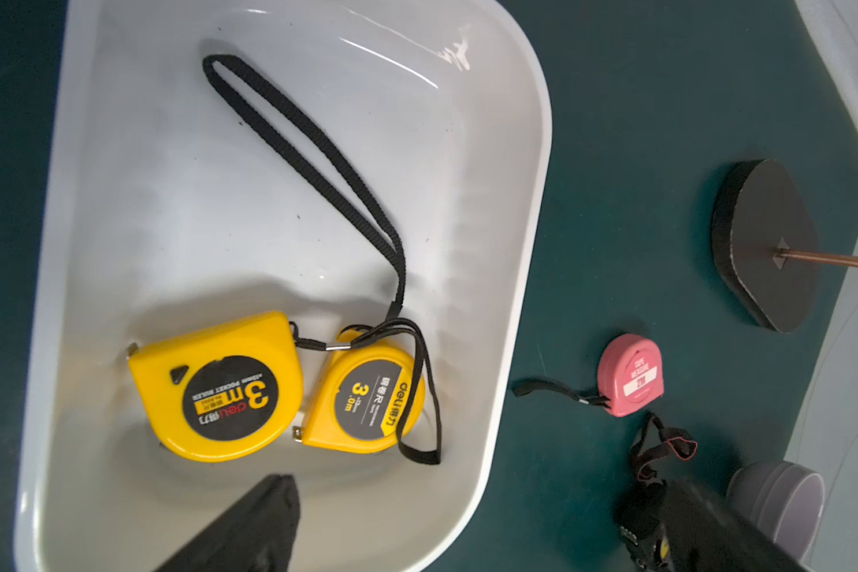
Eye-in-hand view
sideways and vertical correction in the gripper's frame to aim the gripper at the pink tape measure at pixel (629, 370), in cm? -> right: 11.4 centimeters, then down: 10.6 centimeters
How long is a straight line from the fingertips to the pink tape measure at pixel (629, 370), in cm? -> about 23.6 centimeters
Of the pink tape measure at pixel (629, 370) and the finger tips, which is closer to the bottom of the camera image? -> the finger tips
